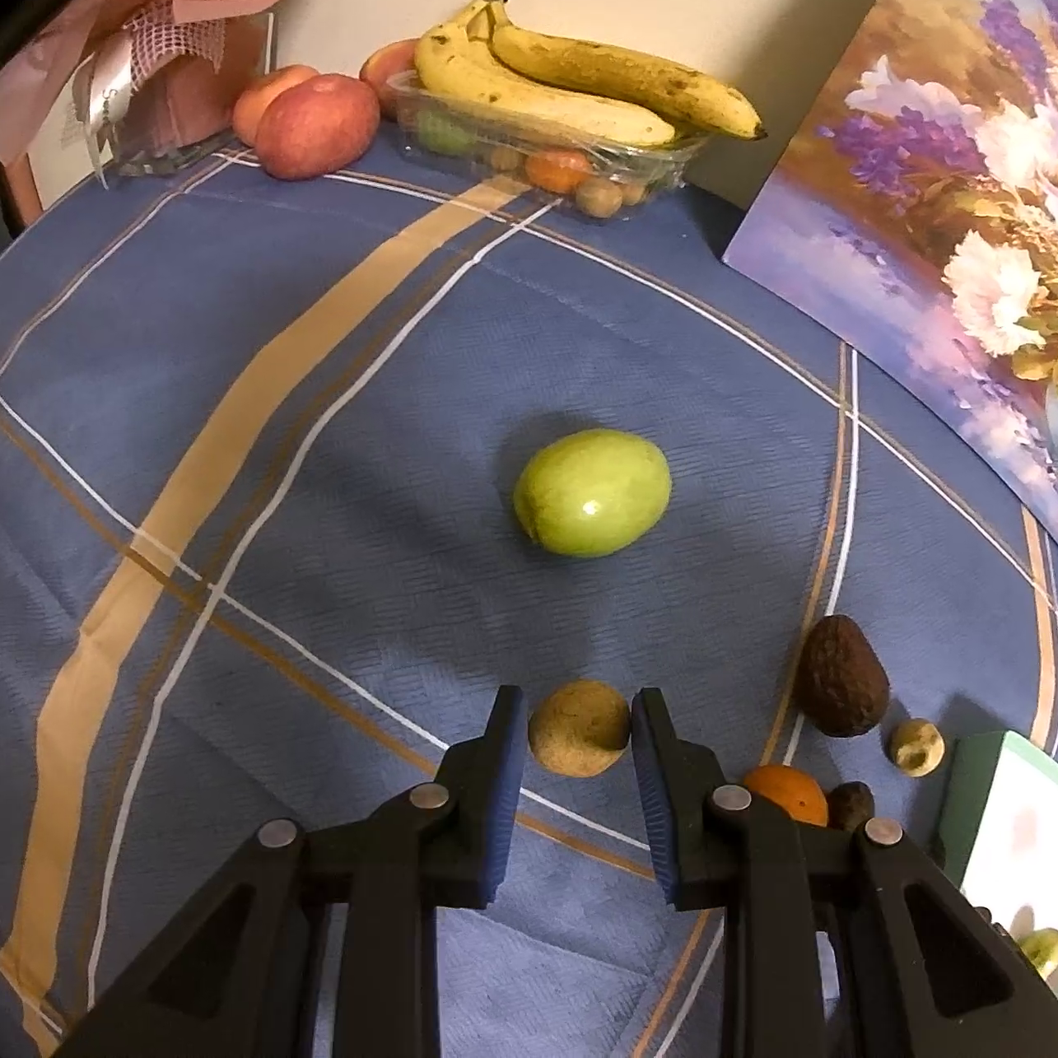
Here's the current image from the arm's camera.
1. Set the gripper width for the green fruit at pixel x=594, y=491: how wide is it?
approx. 0.049 metres
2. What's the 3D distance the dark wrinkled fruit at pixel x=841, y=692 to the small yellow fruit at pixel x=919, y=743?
approx. 0.057 metres
